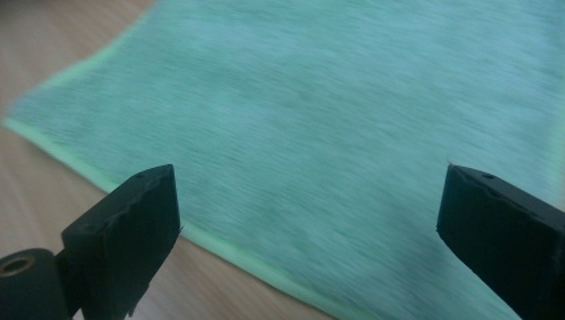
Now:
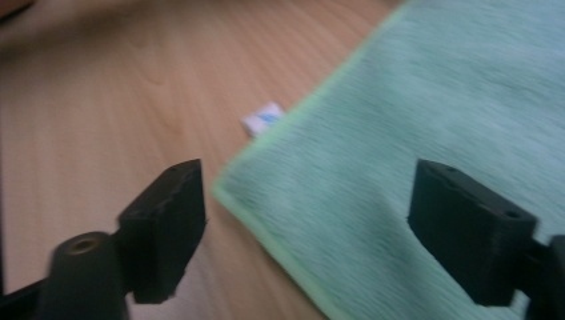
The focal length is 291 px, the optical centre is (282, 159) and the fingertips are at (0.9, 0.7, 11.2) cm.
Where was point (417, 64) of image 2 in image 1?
[189, 11]
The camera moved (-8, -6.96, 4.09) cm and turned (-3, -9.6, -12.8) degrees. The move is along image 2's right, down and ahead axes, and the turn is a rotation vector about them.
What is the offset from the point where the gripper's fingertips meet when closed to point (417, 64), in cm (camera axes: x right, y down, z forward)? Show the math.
Same point in image 1: (189, 11)
Lens distortion: small
With the camera's turn undone = (189, 11) rotated by (3, 9.6, 12.8) degrees = (274, -16)
Parallax in x = 274 − 417 = -143 px
Pixels from centre = 274 − 282 = -8 px
Depth = (focal length × move right − pixels from centre × move ahead) / parallax = (291 × (-8) − (-8) × 4.09) / (-143) = (-2328 − (-32.72)) / (-143) = -2295.28 / (-143) = 16.1 cm
Right of the camera = (x − centre x) × depth / focal length = (417 − 282) × 16.1 / 291 = 7.5 cm
Down from the camera = (y − centre y) × depth / focal length = (64 − 159) × 16.1 / 291 = -5.3 cm
Offset = (right, down, depth) − fingertips = (7.5, -5.3, 16.1) − (0.9, 0.7, 11.2) = (6.6, -6.0, 4.9) cm
Between the fingers? no
